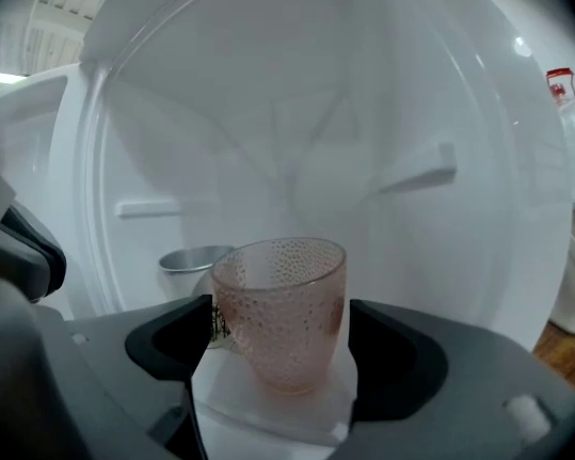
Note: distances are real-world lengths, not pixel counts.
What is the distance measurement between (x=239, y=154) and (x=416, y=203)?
23.9 cm

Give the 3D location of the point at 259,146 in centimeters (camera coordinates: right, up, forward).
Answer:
(-3.8, 11.4, 20.2)

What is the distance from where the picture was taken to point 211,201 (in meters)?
0.22

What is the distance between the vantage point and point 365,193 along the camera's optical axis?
0.572 ft

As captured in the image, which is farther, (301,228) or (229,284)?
(301,228)

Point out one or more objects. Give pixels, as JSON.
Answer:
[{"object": "dimpled pink glass cup", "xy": [281, 297]}]

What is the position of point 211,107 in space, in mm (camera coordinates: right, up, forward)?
(-111, 181, 186)

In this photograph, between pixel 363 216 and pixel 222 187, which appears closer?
pixel 363 216

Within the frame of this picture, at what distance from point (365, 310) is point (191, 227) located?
0.20 meters

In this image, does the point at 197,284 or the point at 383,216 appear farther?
the point at 383,216

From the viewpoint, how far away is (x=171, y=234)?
0.517 feet

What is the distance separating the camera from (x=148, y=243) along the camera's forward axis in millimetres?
133

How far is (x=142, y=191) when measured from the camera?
0.13 m

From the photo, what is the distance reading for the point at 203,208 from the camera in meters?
0.20

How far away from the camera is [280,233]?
0.705 ft

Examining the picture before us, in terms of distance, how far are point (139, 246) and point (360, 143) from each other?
265mm

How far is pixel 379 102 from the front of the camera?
5.79 inches

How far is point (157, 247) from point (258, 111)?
217mm
